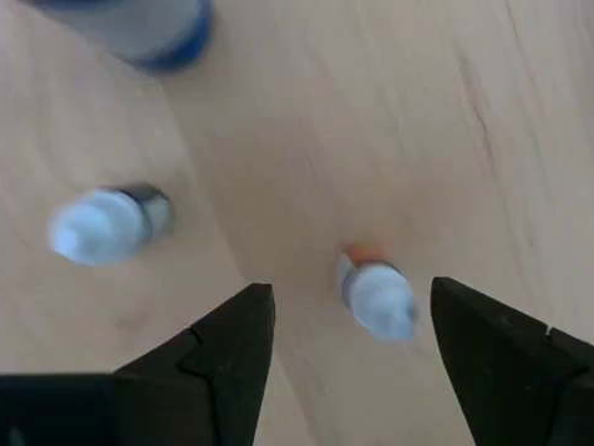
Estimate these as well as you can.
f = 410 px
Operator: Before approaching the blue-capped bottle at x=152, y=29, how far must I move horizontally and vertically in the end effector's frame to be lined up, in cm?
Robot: 4.7 centimetres left; 6.5 centimetres up
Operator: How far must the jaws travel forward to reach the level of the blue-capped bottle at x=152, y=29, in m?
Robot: 0.005 metres
